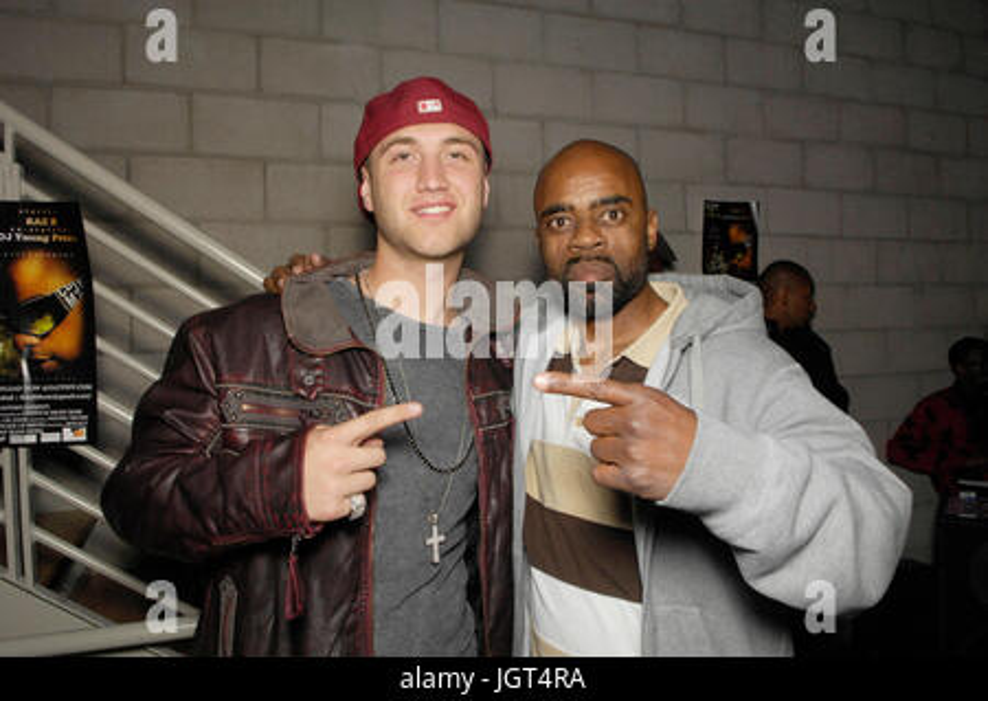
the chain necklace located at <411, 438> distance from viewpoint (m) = 1.051
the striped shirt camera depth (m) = 1.022
